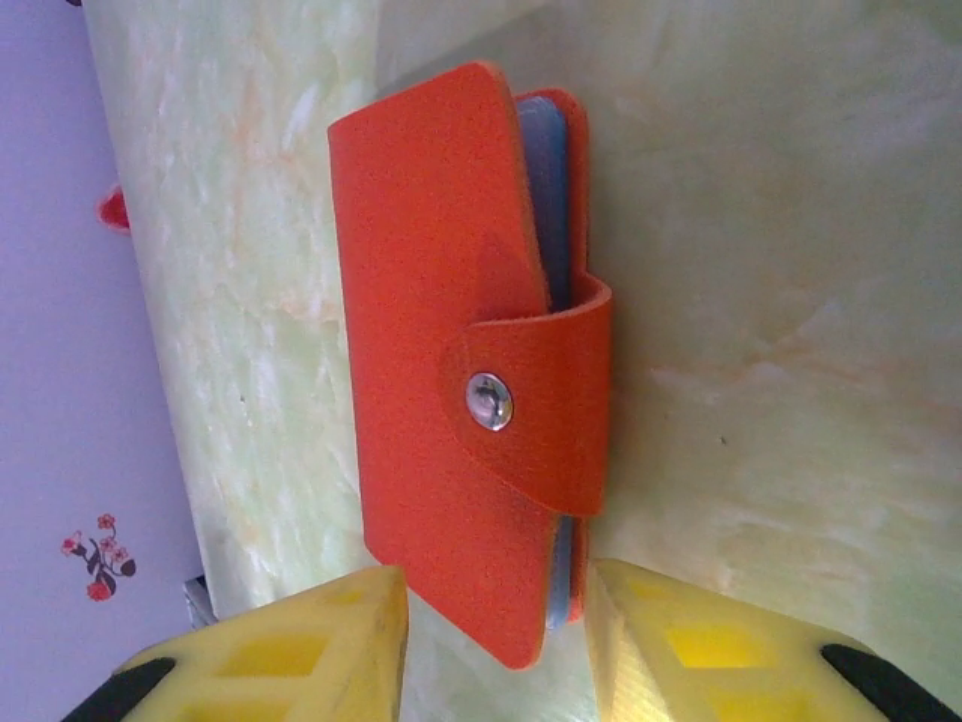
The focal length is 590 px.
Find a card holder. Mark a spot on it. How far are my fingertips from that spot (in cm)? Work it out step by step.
Where the fingertips would meet: at (496, 591), depth ≈ 9.3 cm
Card holder: at (451, 346), depth ≈ 10.0 cm
Ahead = object depth - fingertip depth = 10.0 - 9.3 = 0.7 cm
Right of the fingertips ≈ -0.7 cm
Down from the fingertips ≈ -3.9 cm
Distance = sqrt(ahead^2 + right^2 + down^2) = sqrt(0.7^2 + (-0.7)^2 + (-3.9)^2) = 4.0 cm
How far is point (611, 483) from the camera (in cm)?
10.6
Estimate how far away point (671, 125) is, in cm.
8.4
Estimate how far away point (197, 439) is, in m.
0.365
